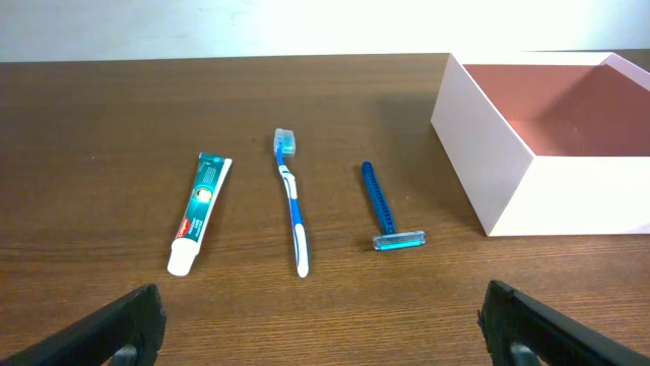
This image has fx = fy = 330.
Q: Please tell me the depth of the teal toothpaste tube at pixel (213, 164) as seen from the camera.
A: It's about 0.340 m away.
Q: What left-right shift would put the TCP in line with the teal toothpaste tube?
A: It comes to 0.116 m left.
